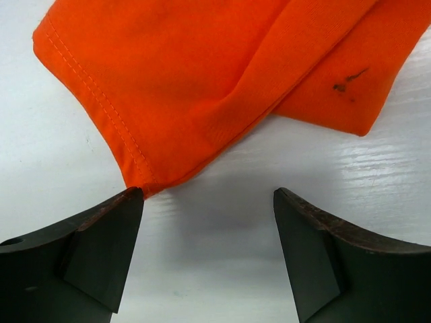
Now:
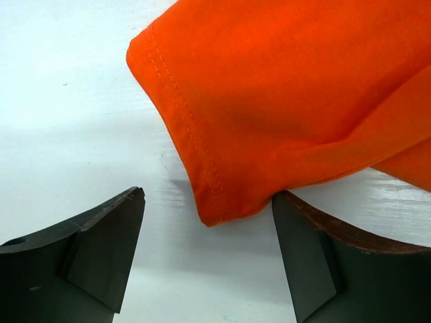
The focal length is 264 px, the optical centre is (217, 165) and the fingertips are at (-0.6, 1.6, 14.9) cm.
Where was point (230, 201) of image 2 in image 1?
[155, 173]
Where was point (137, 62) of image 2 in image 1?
[42, 50]
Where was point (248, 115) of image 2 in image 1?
[153, 85]
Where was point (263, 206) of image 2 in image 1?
[193, 174]
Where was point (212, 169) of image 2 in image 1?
[134, 146]
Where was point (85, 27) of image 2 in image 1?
out of view
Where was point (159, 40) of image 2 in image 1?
[56, 25]
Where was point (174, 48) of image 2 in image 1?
[70, 30]
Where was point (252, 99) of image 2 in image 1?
[152, 68]
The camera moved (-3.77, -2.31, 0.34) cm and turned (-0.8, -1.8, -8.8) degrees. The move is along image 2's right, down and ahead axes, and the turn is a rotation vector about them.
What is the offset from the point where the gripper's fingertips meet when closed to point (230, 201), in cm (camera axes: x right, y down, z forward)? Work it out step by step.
In image 1: (155, 173)
Lens distortion: small
With the camera's turn undone = (155, 173) rotated by (0.8, 1.8, 8.8) degrees = (163, 160)
Shift in x = 163 - 230 = -67 px
Pixels from centre = 163 - 217 = -54 px
Depth = (focal length * move right - pixels from centre * move ahead) / shift = (264 * (-3.77) - (-54) * 0.34) / (-67) = (-995.28 - (-18.36)) / (-67) = -976.92 / (-67) = 14.6 cm
Right of the camera = (x - centre x) * depth / focal length = (230 - 217) * 14.6 / 264 = 0.7 cm
Down from the camera = (y - centre y) * depth / focal length = (201 - 165) * 14.6 / 264 = 2.0 cm
Offset = (right, down, depth) - fingertips = (0.7, 2.0, 14.6) - (-0.6, 1.6, 14.9) = (1.3, 0.4, -0.3) cm
Is that point where the fingertips would close? yes
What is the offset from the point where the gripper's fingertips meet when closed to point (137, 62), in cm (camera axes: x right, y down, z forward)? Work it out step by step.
In image 1: (42, 50)
Lens distortion: small
With the camera's turn undone = (42, 50) rotated by (0.8, 1.8, 8.8) degrees = (72, 23)
Shift in x = 72 - 137 = -65 px
Pixels from centre = 72 - 217 = -145 px
Depth = (focal length * move right - pixels from centre * move ahead) / shift = (264 * (-3.77) - (-145) * 0.34) / (-65) = (-995.28 - (-49.3)) / (-65) = -945.98 / (-65) = 14.6 cm
Right of the camera = (x - centre x) * depth / focal length = (137 - 217) * 14.6 / 264 = -4.4 cm
Down from the camera = (y - centre y) * depth / focal length = (62 - 165) * 14.6 / 264 = -5.7 cm
Offset = (right, down, depth) - fingertips = (-4.4, -5.7, 14.6) - (-0.6, 1.6, 14.9) = (-3.8, -7.3, -0.3) cm
Is that point where the fingertips would close? no
